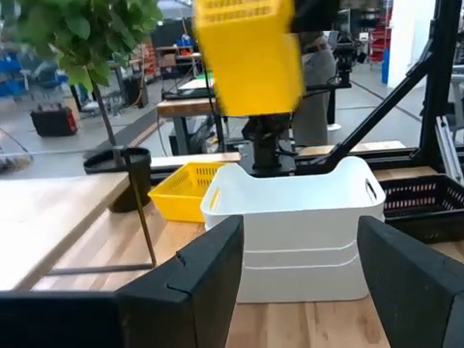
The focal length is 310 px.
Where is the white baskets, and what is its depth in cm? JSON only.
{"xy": [299, 227], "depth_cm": 32.2}
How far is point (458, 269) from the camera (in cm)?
6.9
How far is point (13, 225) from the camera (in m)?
0.286
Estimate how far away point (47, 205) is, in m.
0.324
